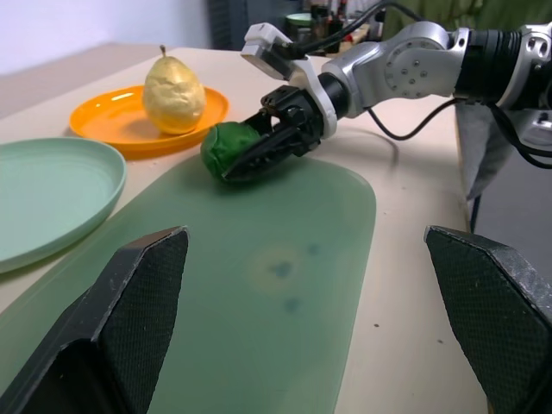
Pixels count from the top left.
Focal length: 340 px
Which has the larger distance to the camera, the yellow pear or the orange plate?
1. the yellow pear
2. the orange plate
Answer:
2
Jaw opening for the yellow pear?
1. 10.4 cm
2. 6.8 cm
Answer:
2
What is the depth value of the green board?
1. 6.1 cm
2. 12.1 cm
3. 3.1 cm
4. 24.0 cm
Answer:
4
